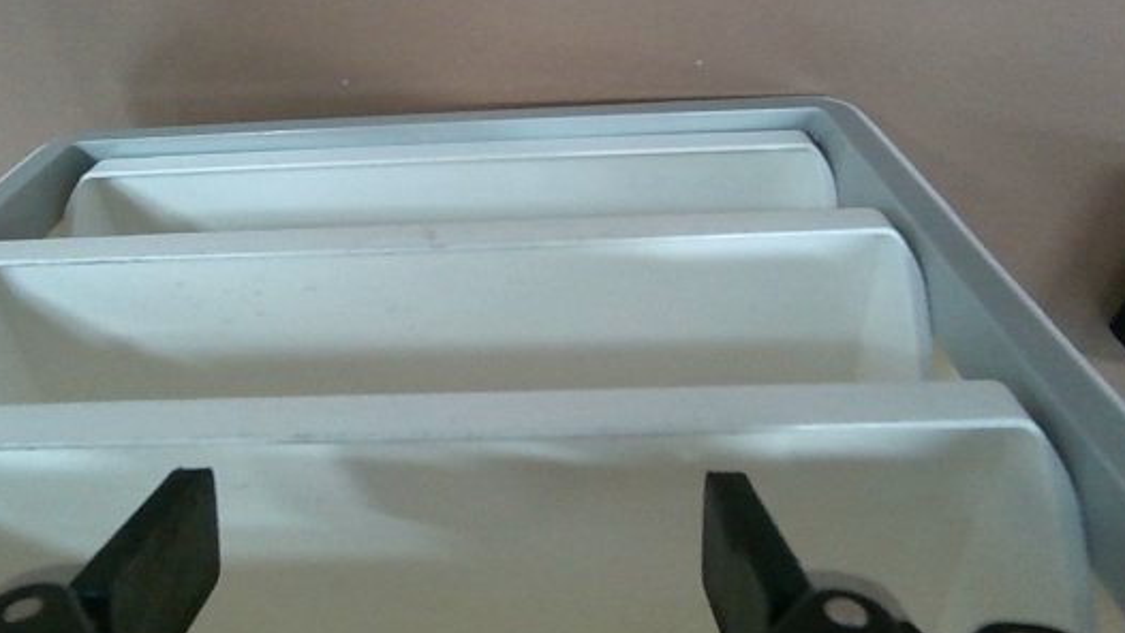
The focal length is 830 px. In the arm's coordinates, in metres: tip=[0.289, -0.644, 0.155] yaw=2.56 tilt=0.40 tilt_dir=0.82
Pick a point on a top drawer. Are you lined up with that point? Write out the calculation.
Top drawer: at (443, 465)
Spot straight below the gripper: (460, 511)
Gap right in the picture ≈ -0.003 m
Gap up in the picture ≈ 0.011 m
Picture right, in the arm's axes = (cos(yaw), sin(yaw)) = (cos(2.56), sin(2.56)) = (-0.836, 0.549)
Picture up, in the arm's axes = (-sin(yaw), cos(yaw)) = (-0.549, -0.836)
Move = gap right * picture right + gap up * picture up = -0.003 * (-0.836, 0.549) + 0.011 * (-0.549, -0.836) = (-0.004, -0.011) m
Target = tip + move = (0.289, -0.644) + (-0.004, -0.011) = (0.285, -0.655) m
Distance to move = sqrt((-0.004)^2 + (-0.011)^2) = 0.012 m
Lined up (within 0.02 m)? 0.012 < 0.02, so yes
